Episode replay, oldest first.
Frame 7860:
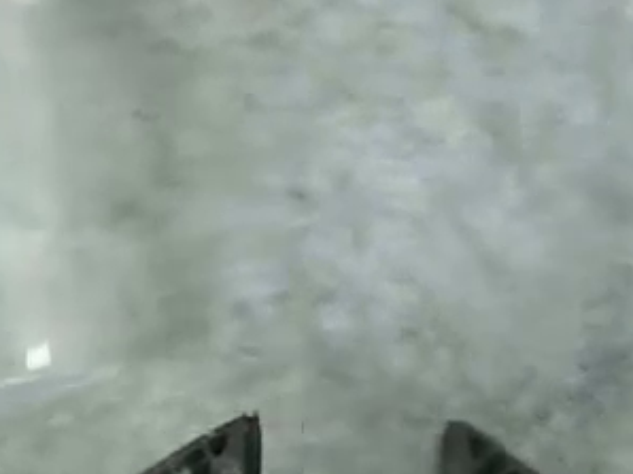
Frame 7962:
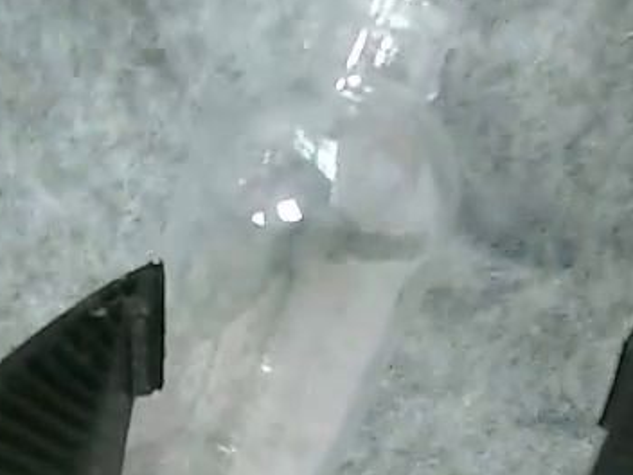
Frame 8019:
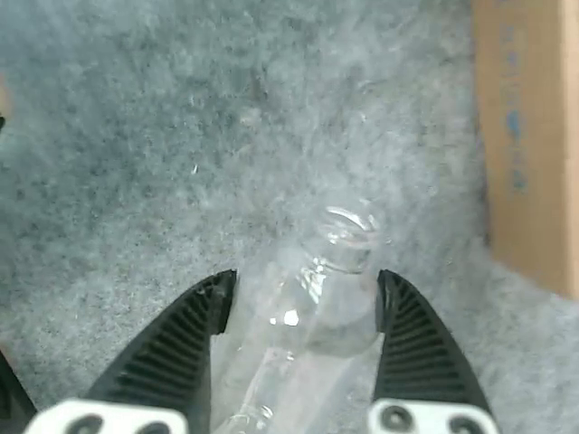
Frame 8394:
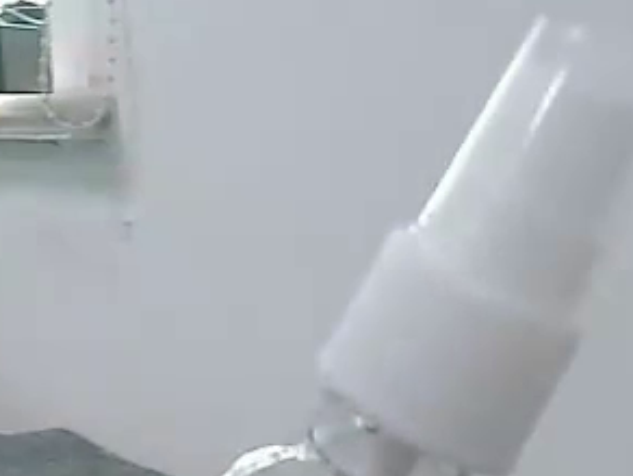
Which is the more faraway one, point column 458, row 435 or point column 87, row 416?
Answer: point column 87, row 416
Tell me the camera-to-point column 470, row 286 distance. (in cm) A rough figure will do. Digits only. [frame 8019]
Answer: 20
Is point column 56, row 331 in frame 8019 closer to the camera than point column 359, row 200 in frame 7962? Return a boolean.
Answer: False
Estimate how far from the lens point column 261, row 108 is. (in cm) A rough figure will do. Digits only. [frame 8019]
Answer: 17
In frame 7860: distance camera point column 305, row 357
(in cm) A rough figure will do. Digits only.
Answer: 22
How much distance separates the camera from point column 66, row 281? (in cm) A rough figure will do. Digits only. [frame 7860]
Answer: 20
